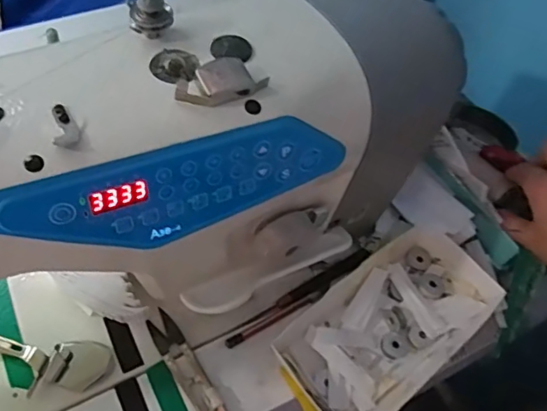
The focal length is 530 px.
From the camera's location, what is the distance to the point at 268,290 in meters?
0.463

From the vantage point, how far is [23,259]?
0.280 m

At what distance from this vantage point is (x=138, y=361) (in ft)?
1.351

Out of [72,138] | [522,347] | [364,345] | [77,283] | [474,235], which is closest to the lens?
[72,138]

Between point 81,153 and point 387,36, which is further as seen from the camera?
point 387,36

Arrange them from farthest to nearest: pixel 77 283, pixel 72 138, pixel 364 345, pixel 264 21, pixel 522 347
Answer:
pixel 522 347
pixel 364 345
pixel 77 283
pixel 264 21
pixel 72 138

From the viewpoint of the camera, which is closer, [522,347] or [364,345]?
[364,345]

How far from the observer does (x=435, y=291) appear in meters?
0.470

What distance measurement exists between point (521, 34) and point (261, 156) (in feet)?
1.558

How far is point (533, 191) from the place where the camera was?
44.3cm

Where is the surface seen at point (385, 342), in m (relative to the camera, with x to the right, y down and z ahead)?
(0.092, 0.114, 0.452)

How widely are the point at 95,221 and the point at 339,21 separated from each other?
191 mm

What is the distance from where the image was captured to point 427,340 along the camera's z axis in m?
0.453

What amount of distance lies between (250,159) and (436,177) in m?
0.276

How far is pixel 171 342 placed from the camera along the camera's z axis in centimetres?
42.3

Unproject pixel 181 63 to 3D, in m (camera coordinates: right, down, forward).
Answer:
(-0.051, -0.079, 0.286)

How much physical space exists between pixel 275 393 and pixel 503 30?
492 millimetres

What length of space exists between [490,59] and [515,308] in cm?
31.7

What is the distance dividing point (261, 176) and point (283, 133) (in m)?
0.028

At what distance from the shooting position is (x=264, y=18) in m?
0.322

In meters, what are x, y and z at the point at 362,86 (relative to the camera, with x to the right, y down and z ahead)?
(0.052, -0.070, 0.316)

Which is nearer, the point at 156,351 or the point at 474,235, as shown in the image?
the point at 156,351

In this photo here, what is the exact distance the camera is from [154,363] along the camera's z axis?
0.413m
